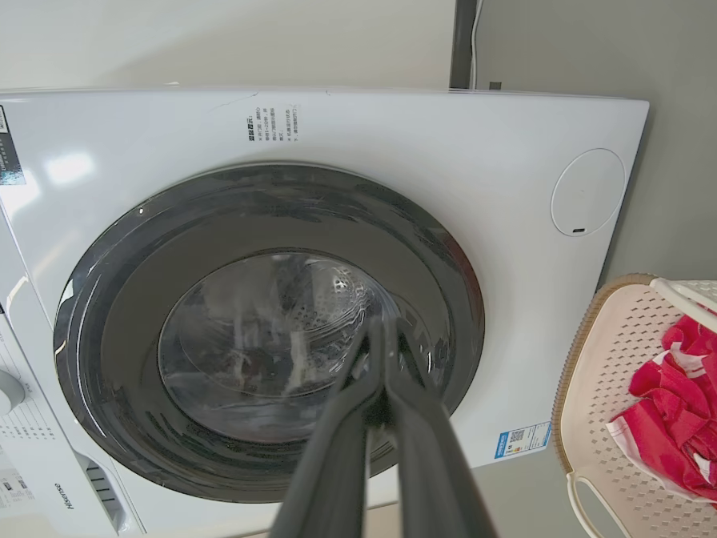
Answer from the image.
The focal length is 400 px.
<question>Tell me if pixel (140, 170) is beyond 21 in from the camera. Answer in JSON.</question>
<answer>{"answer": false}</answer>
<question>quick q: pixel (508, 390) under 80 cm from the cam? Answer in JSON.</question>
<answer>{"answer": true}</answer>
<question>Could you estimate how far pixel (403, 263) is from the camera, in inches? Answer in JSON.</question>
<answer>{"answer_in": 17.4}</answer>
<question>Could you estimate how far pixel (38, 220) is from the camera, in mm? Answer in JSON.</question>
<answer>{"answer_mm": 411}</answer>
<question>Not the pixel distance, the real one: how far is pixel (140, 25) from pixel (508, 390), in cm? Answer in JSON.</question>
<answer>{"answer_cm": 84.8}</answer>
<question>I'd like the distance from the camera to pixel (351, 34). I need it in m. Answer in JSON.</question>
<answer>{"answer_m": 0.764}</answer>
